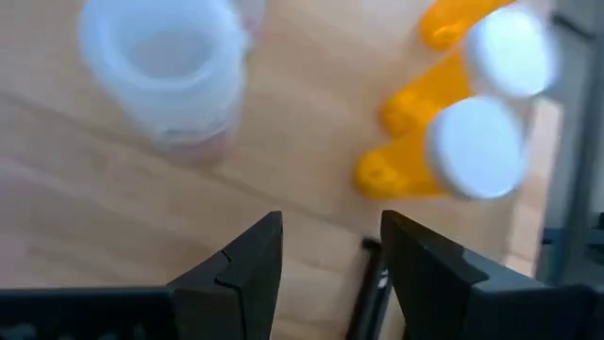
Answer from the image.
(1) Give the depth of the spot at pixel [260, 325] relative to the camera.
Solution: 2.9in from the camera.
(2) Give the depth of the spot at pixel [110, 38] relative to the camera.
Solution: 2.4in from the camera.
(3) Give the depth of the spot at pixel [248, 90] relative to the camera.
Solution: 5.0in from the camera.
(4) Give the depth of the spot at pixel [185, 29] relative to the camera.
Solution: 2.5in from the camera.
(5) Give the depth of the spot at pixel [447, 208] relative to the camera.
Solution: 5.6in from the camera.
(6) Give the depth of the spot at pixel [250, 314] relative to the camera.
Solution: 2.6in from the camera.
